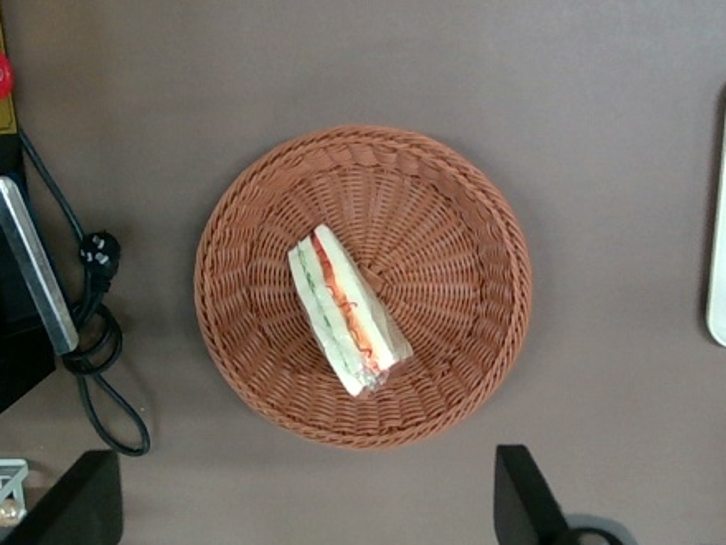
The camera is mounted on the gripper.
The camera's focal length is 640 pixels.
**Question:** Locate the basket with one point.
**Answer:** (452,250)

**Question:** how far the spot at pixel (711,279) from the sandwich near (348,311)
Roughly is fine. Say it as you would aloud.
**Answer:** Thirty-five centimetres

